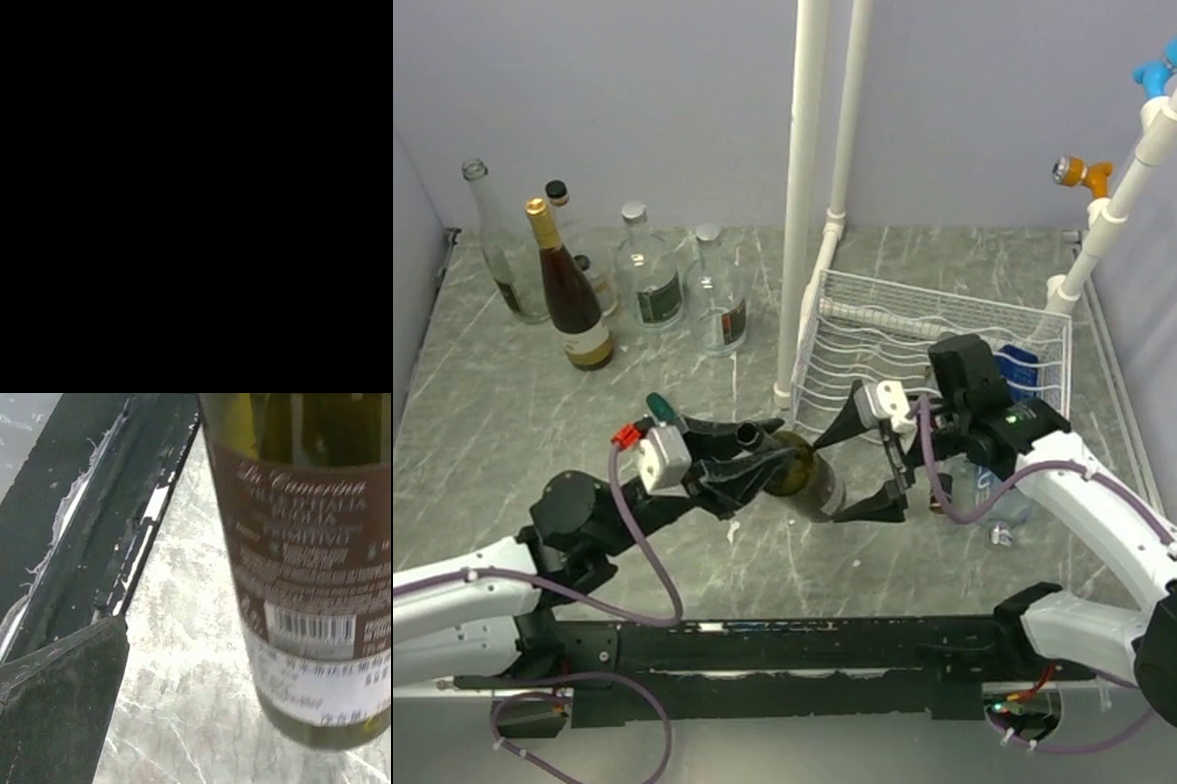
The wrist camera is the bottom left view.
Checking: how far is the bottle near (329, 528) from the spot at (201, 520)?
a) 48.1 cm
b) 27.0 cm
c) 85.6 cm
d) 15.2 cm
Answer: b
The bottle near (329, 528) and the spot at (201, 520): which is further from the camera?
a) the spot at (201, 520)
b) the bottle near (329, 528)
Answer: a
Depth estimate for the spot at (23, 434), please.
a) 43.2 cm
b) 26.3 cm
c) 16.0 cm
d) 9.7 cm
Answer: a
